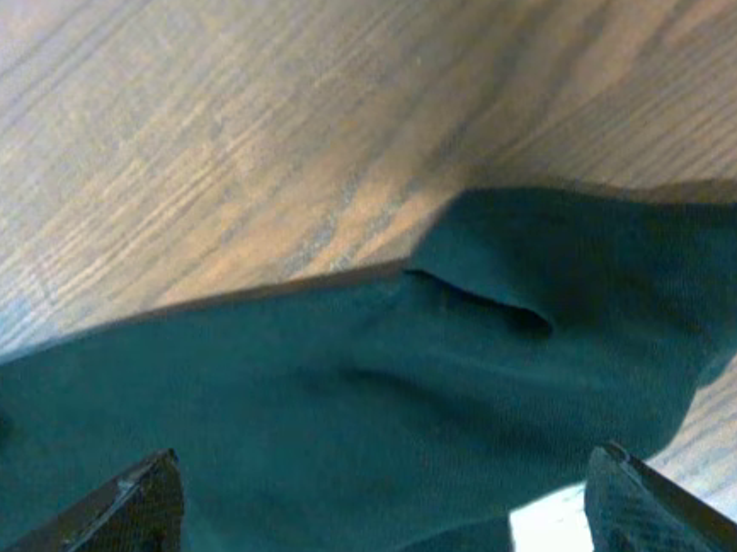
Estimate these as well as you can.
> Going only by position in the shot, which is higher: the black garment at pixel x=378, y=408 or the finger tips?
The black garment at pixel x=378, y=408 is higher in the shot.
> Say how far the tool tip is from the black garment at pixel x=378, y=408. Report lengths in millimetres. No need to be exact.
141 mm away.
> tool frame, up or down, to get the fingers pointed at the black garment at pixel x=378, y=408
You'd move down.
